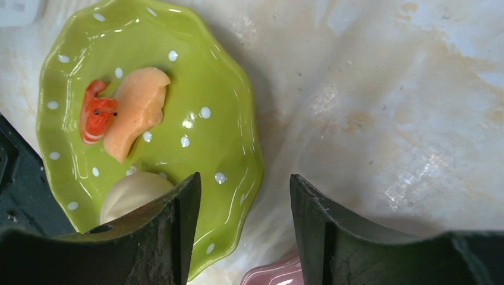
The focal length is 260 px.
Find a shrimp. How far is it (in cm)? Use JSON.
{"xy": [98, 113], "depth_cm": 15.5}
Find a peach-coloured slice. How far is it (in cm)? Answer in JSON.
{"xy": [141, 92], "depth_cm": 16.1}
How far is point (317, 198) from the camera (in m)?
0.10
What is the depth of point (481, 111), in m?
0.12
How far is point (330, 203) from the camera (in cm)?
10.1
